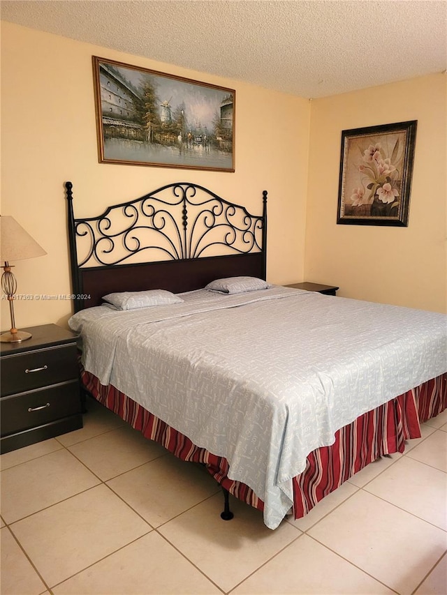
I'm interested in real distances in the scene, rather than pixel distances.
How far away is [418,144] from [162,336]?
2.71 metres

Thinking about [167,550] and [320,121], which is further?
[320,121]

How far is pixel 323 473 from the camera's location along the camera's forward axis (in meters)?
1.82

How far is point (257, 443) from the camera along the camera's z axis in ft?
5.34

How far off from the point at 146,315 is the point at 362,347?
1.30m

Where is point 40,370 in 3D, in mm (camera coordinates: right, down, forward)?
(-1030, 408, 2432)

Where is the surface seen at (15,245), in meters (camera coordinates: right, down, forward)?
(-1.13, -0.28, 2.35)

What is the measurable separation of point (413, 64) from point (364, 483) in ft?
9.57

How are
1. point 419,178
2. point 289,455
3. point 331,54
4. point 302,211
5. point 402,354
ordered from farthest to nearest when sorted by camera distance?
1. point 302,211
2. point 419,178
3. point 331,54
4. point 402,354
5. point 289,455

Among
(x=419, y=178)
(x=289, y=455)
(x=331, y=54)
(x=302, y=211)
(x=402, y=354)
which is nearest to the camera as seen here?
(x=289, y=455)

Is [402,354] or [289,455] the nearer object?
[289,455]

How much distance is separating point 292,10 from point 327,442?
2236 mm

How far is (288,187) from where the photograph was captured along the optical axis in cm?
425

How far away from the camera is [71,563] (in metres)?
1.64

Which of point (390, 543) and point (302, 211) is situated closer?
point (390, 543)

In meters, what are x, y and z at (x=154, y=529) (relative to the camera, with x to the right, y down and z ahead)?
(-0.29, 0.98, 1.81)

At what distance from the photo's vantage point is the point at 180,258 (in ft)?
11.5

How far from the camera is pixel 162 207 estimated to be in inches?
132

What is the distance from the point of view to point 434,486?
82.4 inches

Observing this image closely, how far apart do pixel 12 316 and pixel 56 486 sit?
0.99 metres

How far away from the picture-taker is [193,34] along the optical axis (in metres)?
2.67

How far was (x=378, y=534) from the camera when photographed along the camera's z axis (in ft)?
5.85

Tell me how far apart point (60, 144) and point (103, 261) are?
82 centimetres
